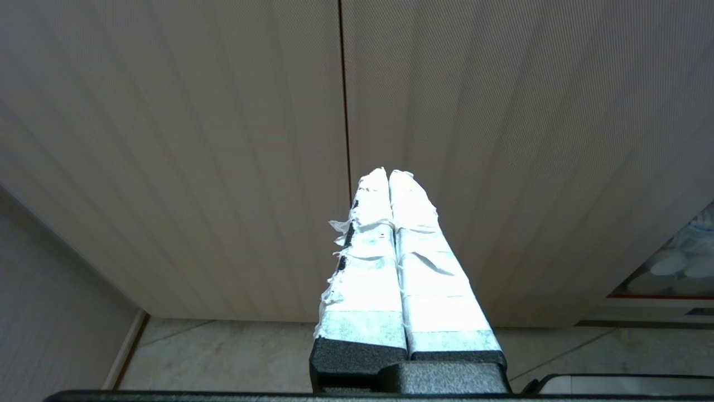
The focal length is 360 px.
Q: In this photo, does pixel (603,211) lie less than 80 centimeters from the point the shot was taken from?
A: Yes.
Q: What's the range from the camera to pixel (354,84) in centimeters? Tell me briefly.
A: Seen from the camera, pixel (354,84) lies at a depth of 31 centimeters.
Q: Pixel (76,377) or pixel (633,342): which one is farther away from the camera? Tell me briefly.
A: Of pixel (76,377) and pixel (633,342), the more remote from the camera is pixel (633,342).
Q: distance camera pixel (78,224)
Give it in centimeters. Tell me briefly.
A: Relative to the camera, pixel (78,224) sits at a depth of 50 centimeters.
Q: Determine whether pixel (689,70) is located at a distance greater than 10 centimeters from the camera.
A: Yes.
